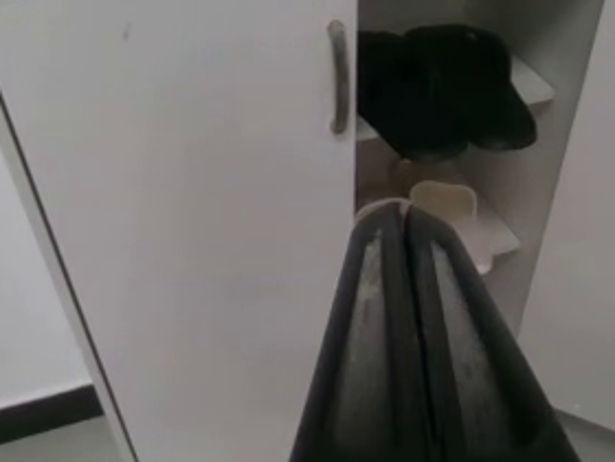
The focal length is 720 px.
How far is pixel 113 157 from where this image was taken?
0.58m

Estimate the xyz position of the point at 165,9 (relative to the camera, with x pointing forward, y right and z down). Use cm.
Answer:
(52.3, -10.0, -15.6)

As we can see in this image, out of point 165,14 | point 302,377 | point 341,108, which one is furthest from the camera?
point 302,377

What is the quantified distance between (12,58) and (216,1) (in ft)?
0.48

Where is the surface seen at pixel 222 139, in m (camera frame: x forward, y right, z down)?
(0.607, -0.070, -0.075)

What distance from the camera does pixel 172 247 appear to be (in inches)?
25.97

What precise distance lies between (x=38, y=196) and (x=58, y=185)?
1.7 centimetres

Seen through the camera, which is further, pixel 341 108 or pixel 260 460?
pixel 260 460

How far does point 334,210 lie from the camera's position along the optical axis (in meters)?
0.70

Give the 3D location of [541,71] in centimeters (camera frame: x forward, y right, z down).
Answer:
(82.3, 26.9, -18.3)

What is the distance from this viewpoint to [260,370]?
32.18 inches

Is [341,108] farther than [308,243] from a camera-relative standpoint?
No

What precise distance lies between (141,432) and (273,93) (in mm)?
433

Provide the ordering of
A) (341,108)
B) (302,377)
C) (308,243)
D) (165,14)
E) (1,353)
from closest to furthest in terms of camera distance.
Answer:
(165,14), (341,108), (308,243), (302,377), (1,353)

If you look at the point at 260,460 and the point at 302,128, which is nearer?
the point at 302,128

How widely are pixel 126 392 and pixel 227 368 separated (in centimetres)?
10.9

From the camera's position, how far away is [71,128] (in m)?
0.55

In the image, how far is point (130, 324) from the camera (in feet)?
2.30

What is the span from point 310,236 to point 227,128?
158 mm

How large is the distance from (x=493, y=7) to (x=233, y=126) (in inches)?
18.22

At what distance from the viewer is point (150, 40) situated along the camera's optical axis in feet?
1.75

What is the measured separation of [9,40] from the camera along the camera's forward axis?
1.635 ft

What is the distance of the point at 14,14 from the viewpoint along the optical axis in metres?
0.49
